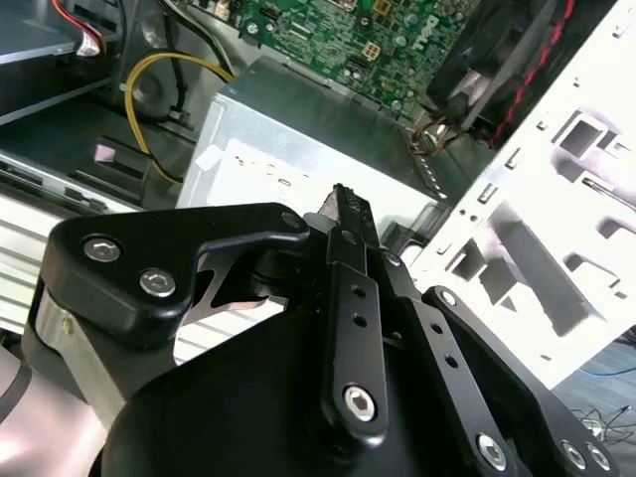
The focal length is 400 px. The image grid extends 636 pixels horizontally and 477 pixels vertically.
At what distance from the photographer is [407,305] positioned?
4.07 inches

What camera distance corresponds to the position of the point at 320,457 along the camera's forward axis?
0.061 m

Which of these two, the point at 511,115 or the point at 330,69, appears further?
the point at 330,69

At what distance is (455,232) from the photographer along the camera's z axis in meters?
0.217

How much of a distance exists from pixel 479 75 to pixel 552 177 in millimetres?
198

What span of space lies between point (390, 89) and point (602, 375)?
2.070 m

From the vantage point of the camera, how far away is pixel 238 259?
10.6cm

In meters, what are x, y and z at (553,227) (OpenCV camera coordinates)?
(0.241, -0.008, 0.398)

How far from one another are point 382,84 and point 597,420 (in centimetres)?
239.7

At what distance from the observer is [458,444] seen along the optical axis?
66 millimetres

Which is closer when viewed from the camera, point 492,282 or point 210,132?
point 210,132

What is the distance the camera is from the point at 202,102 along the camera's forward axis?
0.350m

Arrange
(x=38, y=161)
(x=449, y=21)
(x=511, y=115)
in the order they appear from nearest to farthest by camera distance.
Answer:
(x=511, y=115) < (x=38, y=161) < (x=449, y=21)

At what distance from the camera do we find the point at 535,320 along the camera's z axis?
0.473 m

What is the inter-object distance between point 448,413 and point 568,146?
1.122 ft

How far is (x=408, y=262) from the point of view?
0.230 m

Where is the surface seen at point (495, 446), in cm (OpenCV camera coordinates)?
(3.1, 3.7, 6.8)

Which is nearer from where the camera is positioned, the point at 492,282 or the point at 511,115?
the point at 511,115

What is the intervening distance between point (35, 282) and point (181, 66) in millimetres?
205

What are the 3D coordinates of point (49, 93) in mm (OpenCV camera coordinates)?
(-179, -94, 259)

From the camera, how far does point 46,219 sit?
8.81 inches

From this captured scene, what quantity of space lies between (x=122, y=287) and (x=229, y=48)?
30.5 cm

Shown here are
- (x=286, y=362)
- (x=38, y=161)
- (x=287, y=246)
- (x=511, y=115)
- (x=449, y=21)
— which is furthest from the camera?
(x=449, y=21)
